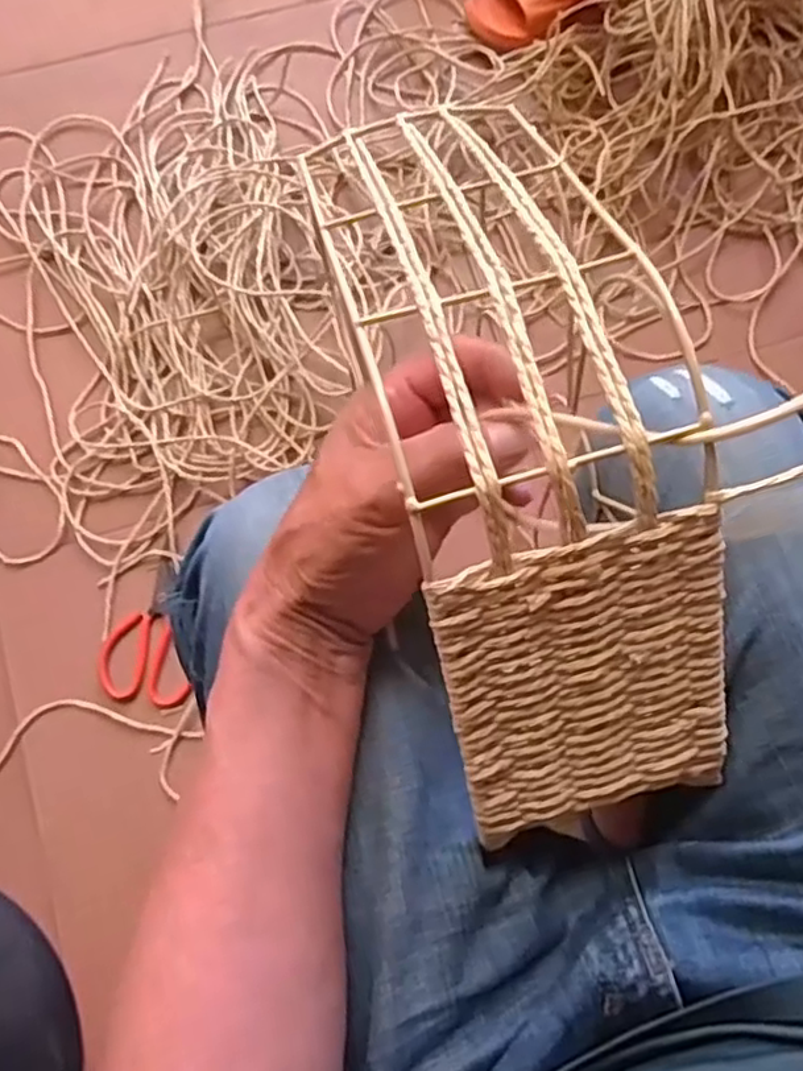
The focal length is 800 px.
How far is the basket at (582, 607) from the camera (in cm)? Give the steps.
Edges: (450, 106), (638, 796)
Actual size ≈ 29.0 cm
Size in the image = √((638 − 450)² + (796 − 106)²) = 715 px
Depth = focal length × actual size ÷ size in the image = 800 × 29.0 ÷ 715 = 32.4 cm
